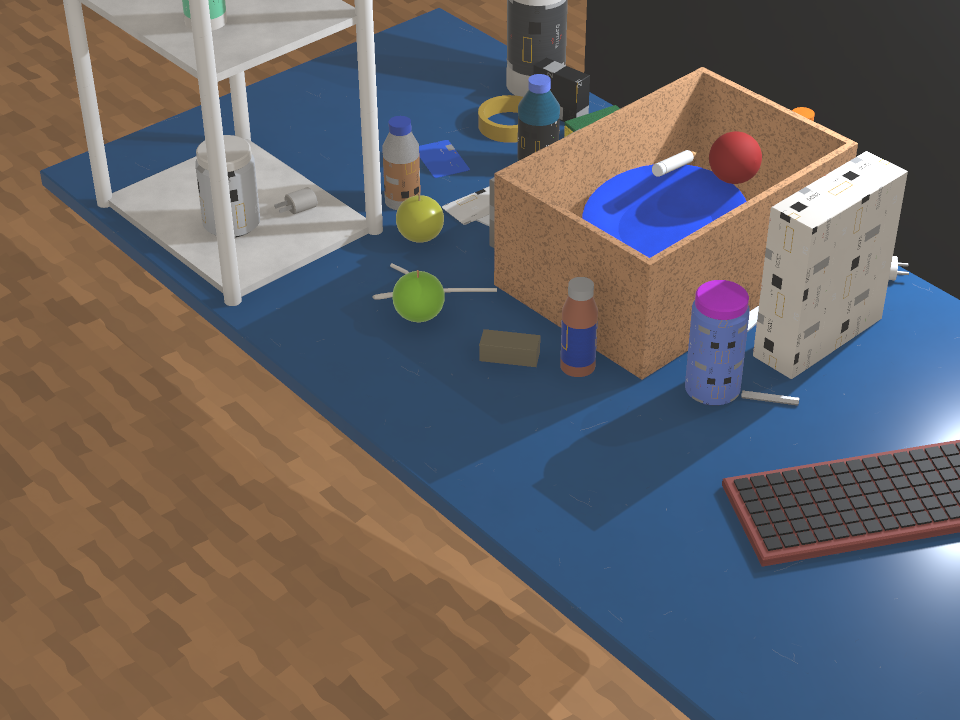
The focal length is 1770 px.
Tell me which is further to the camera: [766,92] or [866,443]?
[766,92]

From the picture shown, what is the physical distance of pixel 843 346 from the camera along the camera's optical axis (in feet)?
7.136

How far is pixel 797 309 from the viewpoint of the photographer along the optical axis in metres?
2.063

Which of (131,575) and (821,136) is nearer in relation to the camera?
(821,136)

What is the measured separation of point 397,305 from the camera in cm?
219.0

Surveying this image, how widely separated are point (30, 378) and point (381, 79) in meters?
1.126

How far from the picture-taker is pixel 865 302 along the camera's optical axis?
2164 mm

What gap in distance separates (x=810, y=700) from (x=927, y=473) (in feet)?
1.165

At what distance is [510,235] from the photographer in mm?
2196

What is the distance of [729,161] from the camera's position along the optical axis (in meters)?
2.219

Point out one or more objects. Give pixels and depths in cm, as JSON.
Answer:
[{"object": "box", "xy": [828, 263], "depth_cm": 205.1}, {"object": "jar", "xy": [238, 186], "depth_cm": 228.8}]

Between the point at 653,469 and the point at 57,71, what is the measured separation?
108.39 inches

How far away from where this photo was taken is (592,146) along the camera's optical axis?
226.0 centimetres

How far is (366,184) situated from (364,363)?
0.936 feet

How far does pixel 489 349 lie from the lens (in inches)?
84.28

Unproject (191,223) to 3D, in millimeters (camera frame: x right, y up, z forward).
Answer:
(-386, 183, 2366)

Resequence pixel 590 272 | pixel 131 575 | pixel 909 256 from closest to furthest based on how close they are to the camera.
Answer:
pixel 590 272, pixel 909 256, pixel 131 575

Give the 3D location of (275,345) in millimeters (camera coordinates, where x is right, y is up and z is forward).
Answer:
(-252, 18, 2180)
